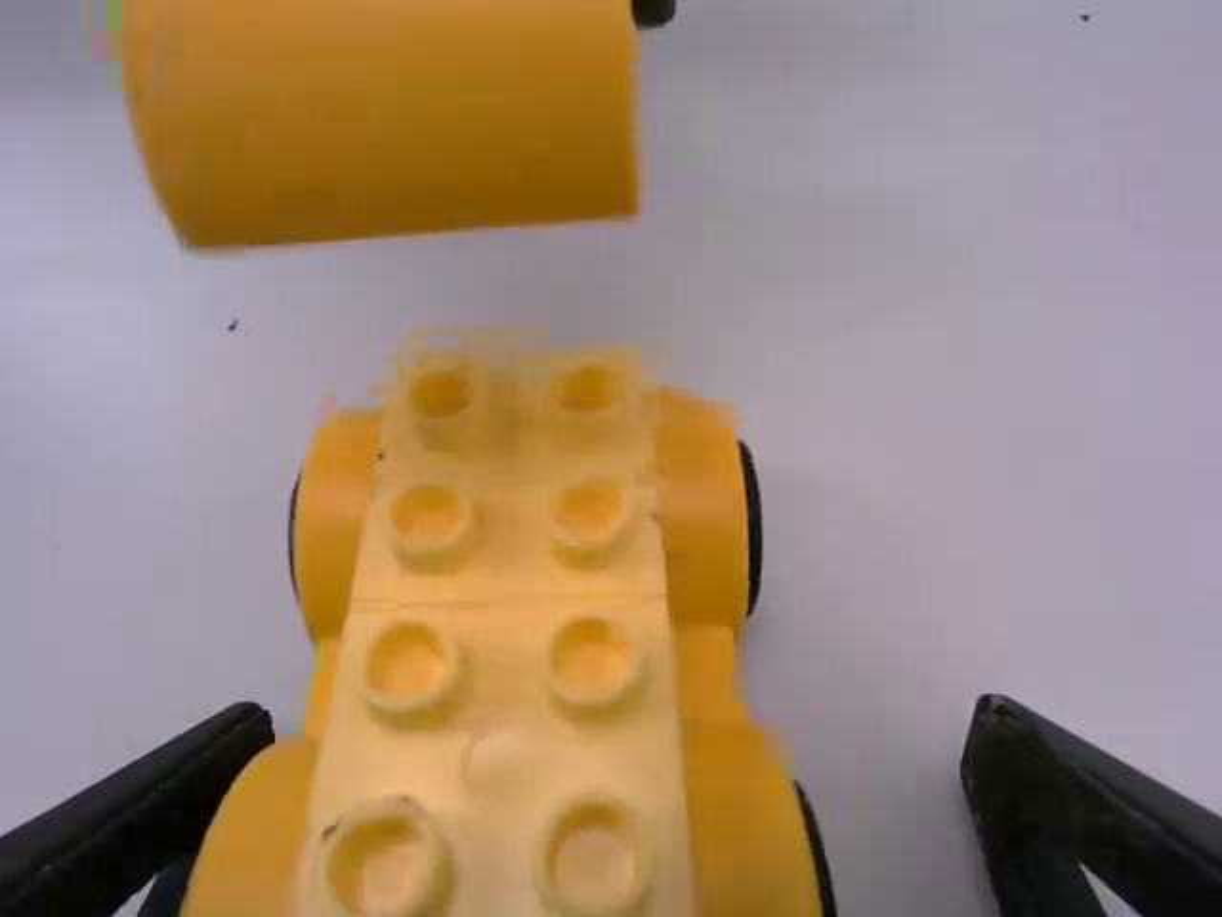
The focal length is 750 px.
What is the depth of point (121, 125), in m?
0.210
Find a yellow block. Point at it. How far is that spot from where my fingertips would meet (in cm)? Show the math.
Where the fingertips would meet: at (618, 741), depth ≈ 9.5 cm
Yellow block: at (294, 119), depth ≈ 4.8 cm
Forward = object depth - fingertip depth = 4.8 - 9.5 = -4.7 cm
Right of the fingertips ≈ -2.1 cm
Down from the fingertips ≈ -5.7 cm
Straight-line distance = √(forward² + right² + down²) = √((-4.7)² + (-2.1)² + (-5.7)²) = 7.7 cm
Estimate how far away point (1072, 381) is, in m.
0.148
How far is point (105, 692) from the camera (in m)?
0.108
